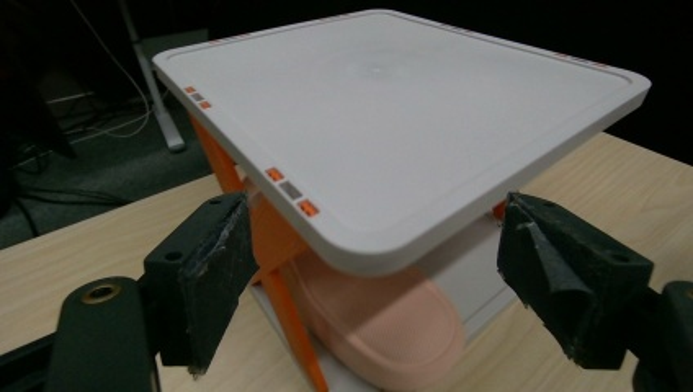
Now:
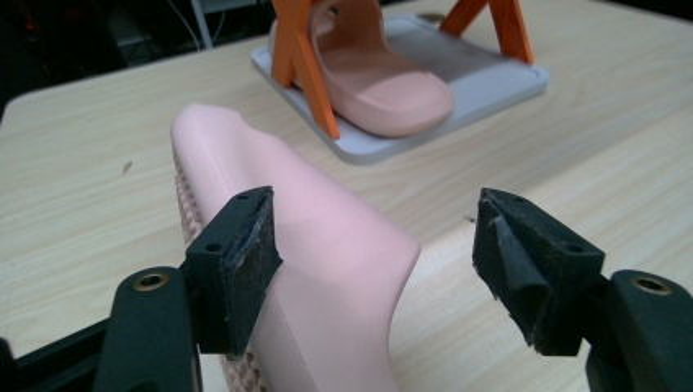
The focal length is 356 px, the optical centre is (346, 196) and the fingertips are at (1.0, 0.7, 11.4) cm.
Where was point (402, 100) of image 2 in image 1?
[405, 351]
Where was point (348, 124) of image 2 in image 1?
[336, 361]
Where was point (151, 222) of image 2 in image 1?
out of view
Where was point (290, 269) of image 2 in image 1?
out of view
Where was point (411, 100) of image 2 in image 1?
[415, 351]
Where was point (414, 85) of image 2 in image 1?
[418, 322]
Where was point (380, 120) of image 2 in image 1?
[378, 375]
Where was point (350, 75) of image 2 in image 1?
[336, 296]
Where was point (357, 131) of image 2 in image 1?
[347, 373]
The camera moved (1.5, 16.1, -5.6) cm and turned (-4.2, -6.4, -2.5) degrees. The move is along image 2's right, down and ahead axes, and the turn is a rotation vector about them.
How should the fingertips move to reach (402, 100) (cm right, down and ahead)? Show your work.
In image 1: (405, 351)
Lens distortion: small
With the camera's turn undone = (405, 351) rotated by (4.2, 6.4, 2.5) degrees = (438, 327)
Disparity in y = 327 - 100 = 227 px
Pixels from centre = 327 - 196 = 131 px
Depth = (focal length * move down - pixels from centre * move ahead) / disparity = (356 * 16.1 - 131 * (-5.6)) / 227 = (5731.6 - (-733.6)) / 227 = 6465.2 / 227 = 28.5 cm
Right of the camera = (x - centre x) * depth / focal length = (402 - 346) * 28.5 / 356 = 4.5 cm
Down from the camera = (y - centre y) * depth / focal length = (100 - 196) * 28.5 / 356 = -7.7 cm
Offset = (right, down, depth) - fingertips = (4.5, -7.7, 28.5) - (1.0, 0.7, 11.4) = (3.5, -8.4, 17.1) cm
Would closing now pinch that exact spot? no
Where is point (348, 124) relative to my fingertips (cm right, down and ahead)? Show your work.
In image 1: (336, 361)
Lens distortion: small
With the camera's turn undone = (336, 361) rotated by (4.2, 6.4, 2.5) degrees = (369, 331)
Disparity in y = 331 - 124 = 207 px
Pixels from centre = 331 - 196 = 135 px
Depth = (focal length * move down - pixels from centre * move ahead) / disparity = (356 * 16.1 - 135 * (-5.6)) / 207 = (5731.6 - (-756)) / 207 = 6487.6 / 207 = 31.3 cm
Right of the camera = (x - centre x) * depth / focal length = (348 - 346) * 31.3 / 356 = 0.2 cm
Down from the camera = (y - centre y) * depth / focal length = (124 - 196) * 31.3 / 356 = -6.3 cm
Offset = (right, down, depth) - fingertips = (0.2, -6.3, 31.3) - (1.0, 0.7, 11.4) = (-0.8, -7.0, 19.9) cm
Would closing now pinch that exact spot? no
